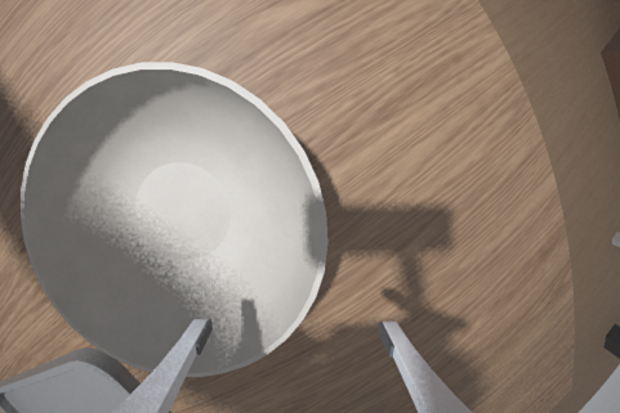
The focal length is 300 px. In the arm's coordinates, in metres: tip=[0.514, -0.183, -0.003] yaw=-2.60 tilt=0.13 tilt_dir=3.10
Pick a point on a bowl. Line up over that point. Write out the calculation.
Bowl: at (173, 216)
Going straight down, the gripper lands at: (287, 287)
Gap right in the picture ~ -0.069 m
Gap up in the picture ~ 0.030 m
Picture right, in the arm's axes = (cos(yaw), sin(yaw)) = (cos(-2.60), sin(-2.60)) = (-0.857, -0.516)
Picture up, in the arm's axes = (-sin(yaw), cos(yaw)) = (0.516, -0.857)
Move = gap right * picture right + gap up * picture up = -0.069 * (-0.857, -0.516) + 0.030 * (0.516, -0.857) = (0.075, 0.010) m
New position = tip + move = (0.514, -0.183) + (0.075, 0.010) = (0.589, -0.173) m
Length of the move = sqrt(0.075**2 + 0.010**2) = 0.076 m
Lined up already (within 0.02 m)? 0.076 >= 0.02, so no
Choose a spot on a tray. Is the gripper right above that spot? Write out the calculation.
Tray: at (84, 405)
Going straight down, the gripper lands at: (287, 287)
Gap right in the picture ~ -0.207 m
Gap up in the picture ~ -0.175 m
Picture right, in the arm's axes = (cos(yaw), sin(yaw)) = (cos(-2.60), sin(-2.60)) = (-0.857, -0.516)
Picture up, in the arm's axes = (-sin(yaw), cos(yaw)) = (0.516, -0.857)
Move = gap right * picture right + gap up * picture up = -0.207 * (-0.857, -0.516) + (-0.175) * (0.516, -0.857) = (0.087, 0.257) m
New position = tip + move = (0.514, -0.183) + (0.087, 0.257) = (0.601, 0.074) m
Length of the move = sqrt(0.087**2 + 0.257**2) = 0.271 m
Lined up (within 0.02 m)? 0.271 >= 0.02, so no
